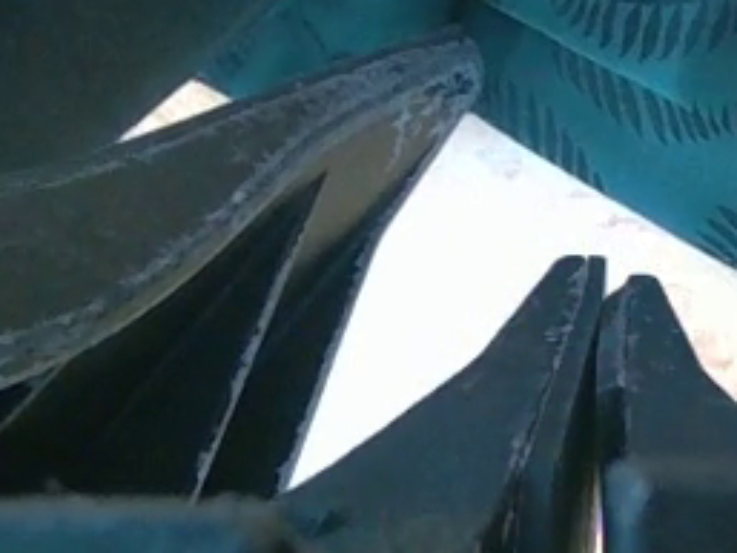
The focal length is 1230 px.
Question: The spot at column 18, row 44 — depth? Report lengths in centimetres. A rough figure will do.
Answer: 16 cm

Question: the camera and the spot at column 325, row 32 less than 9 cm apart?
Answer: nope

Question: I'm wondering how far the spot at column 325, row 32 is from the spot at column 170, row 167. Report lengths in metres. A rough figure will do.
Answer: 0.07 m

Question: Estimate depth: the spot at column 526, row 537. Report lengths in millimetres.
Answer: 75 mm

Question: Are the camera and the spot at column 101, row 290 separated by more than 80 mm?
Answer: yep

